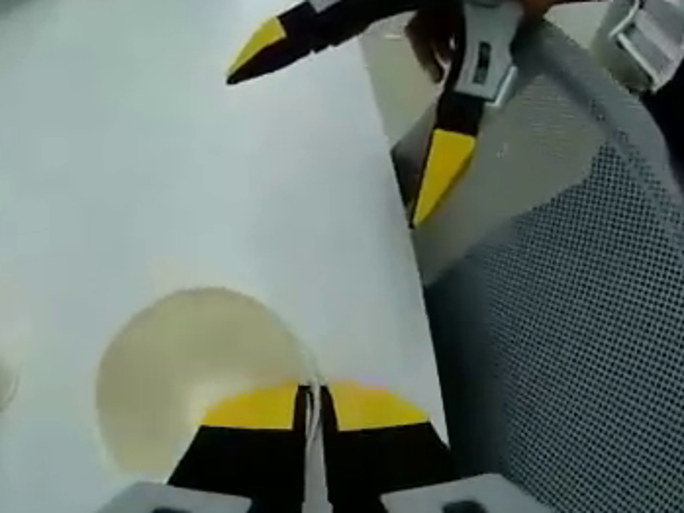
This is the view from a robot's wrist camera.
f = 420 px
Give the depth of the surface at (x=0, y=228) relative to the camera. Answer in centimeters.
25
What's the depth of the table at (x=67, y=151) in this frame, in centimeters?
30
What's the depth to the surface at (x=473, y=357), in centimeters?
32
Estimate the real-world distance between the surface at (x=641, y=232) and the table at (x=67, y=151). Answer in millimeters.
448
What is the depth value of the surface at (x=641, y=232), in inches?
8
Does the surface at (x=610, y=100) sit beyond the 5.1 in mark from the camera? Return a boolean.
true
